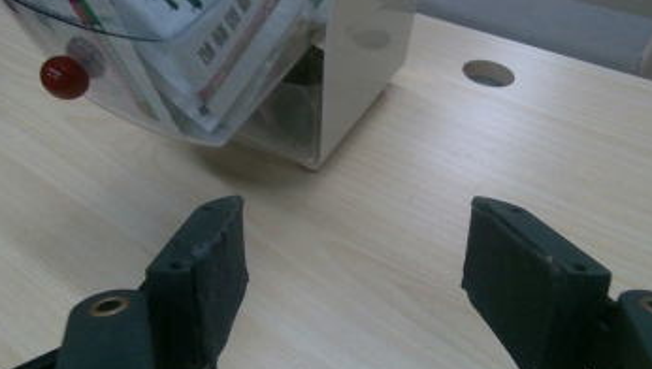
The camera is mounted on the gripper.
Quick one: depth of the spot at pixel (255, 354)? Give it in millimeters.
Roughly 204 mm.
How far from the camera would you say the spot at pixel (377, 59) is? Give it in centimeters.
It's about 29.0 cm away.
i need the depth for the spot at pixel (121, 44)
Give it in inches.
Looks like 5.4 in.
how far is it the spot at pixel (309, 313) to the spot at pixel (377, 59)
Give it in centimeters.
Around 17.8 cm, point to point.
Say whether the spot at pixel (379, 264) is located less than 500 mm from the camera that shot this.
yep
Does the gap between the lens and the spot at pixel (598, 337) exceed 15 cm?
nope
